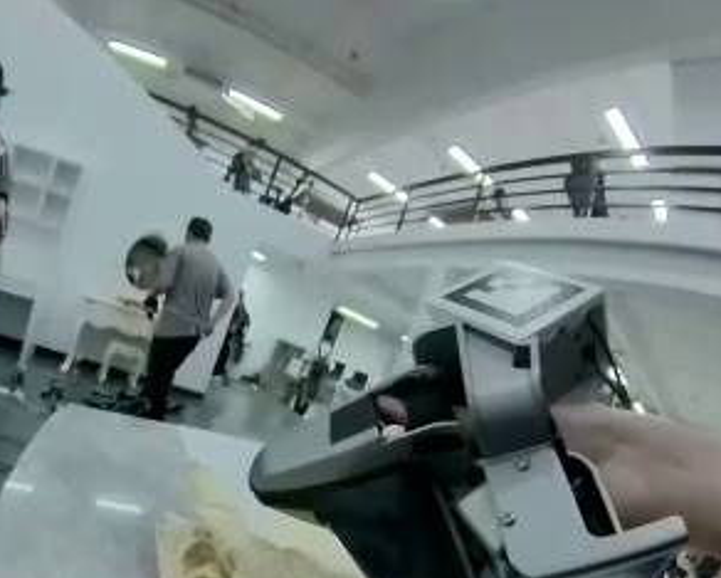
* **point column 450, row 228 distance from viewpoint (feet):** 14.5
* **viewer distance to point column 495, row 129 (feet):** 21.0
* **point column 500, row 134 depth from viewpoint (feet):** 21.3
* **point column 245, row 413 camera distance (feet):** 13.4
